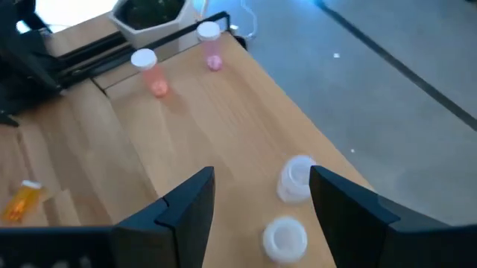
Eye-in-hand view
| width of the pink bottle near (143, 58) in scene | 2.3 cm. |
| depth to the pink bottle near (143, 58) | 26.6 cm. |
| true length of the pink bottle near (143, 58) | 6.2 cm. |
